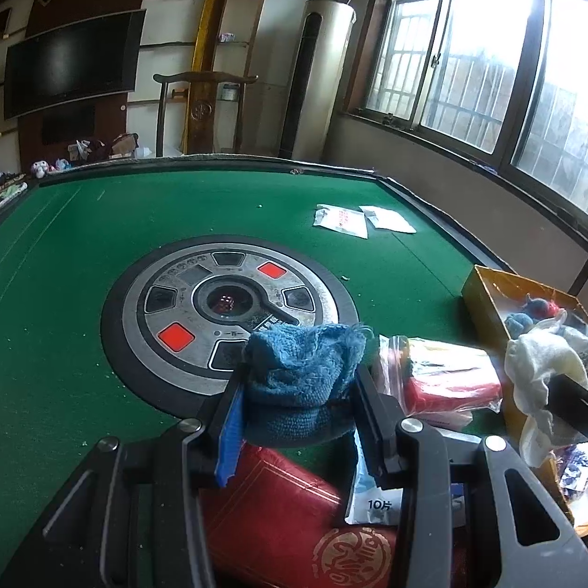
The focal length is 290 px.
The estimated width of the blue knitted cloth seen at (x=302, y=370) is 3.7 cm.
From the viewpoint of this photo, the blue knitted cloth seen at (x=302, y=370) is 9.6 cm away.
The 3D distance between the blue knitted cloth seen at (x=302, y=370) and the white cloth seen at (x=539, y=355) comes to 10.3 cm.
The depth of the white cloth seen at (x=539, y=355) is 9.2 cm.
